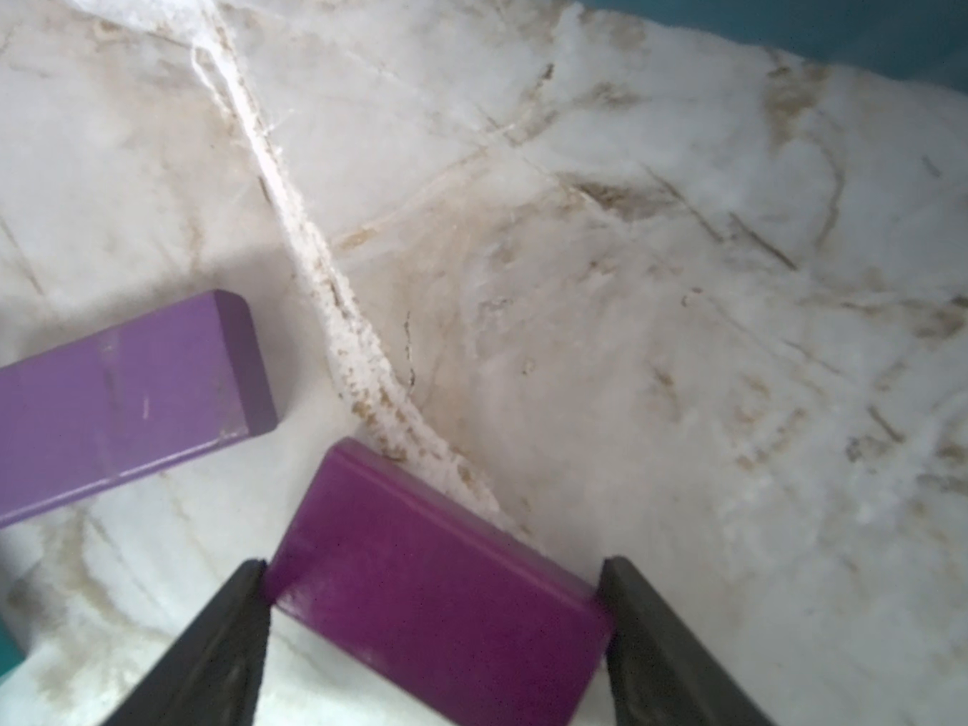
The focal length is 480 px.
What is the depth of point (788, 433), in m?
0.100
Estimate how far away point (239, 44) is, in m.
0.119
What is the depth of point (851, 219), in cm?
10.3
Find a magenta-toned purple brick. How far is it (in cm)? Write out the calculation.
Position in the image: (396, 574)
Edges: (295, 514), (583, 691)
Span in pixels = √((583 - 295)² + (691 - 514)²) = 338 px
Actual span ≈ 6.0 cm
Distance from the camera = focal length · actual span / span in pixels = 480 · 6.0 / 338 = 8.5 cm
